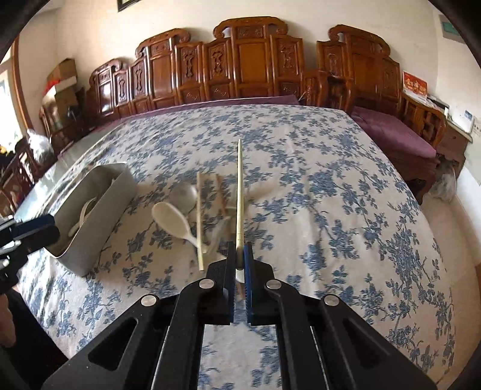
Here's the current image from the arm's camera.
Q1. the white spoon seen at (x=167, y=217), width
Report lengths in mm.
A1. 30 mm

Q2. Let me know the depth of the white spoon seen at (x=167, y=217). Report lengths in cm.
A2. 22.8 cm

